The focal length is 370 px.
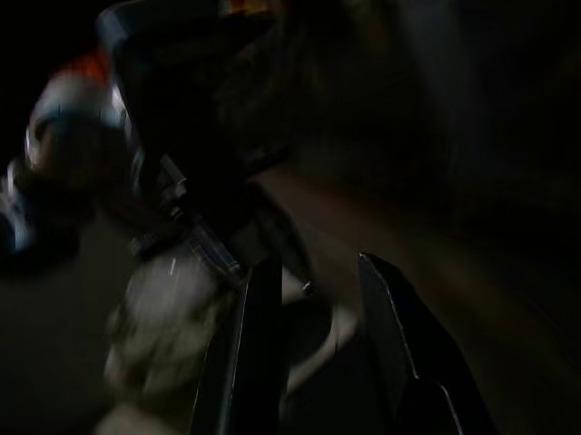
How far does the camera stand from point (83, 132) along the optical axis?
23.6 cm

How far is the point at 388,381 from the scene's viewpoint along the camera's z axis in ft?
0.235

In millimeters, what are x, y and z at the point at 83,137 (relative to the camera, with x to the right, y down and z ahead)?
(-132, -48, 237)

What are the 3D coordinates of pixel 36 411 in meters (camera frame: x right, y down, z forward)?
(-0.595, 0.481, 0.875)

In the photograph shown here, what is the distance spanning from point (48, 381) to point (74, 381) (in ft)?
0.193

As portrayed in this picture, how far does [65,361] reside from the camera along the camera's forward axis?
0.890 m

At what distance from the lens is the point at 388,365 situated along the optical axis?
0.073 metres

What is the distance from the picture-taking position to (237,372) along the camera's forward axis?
0.211 feet

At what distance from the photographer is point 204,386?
6.6 cm

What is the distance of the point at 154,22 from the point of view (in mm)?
150

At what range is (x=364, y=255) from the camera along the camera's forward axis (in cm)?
10.4

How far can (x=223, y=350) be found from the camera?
0.228ft

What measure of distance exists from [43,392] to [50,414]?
0.178ft

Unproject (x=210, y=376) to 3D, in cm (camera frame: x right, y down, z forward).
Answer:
(-1.4, 3.0, 6.7)
